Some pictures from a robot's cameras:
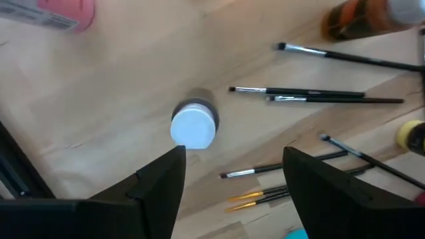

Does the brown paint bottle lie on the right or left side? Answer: Right
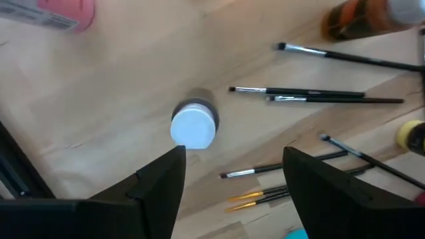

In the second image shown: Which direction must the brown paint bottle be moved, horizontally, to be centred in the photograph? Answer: Left
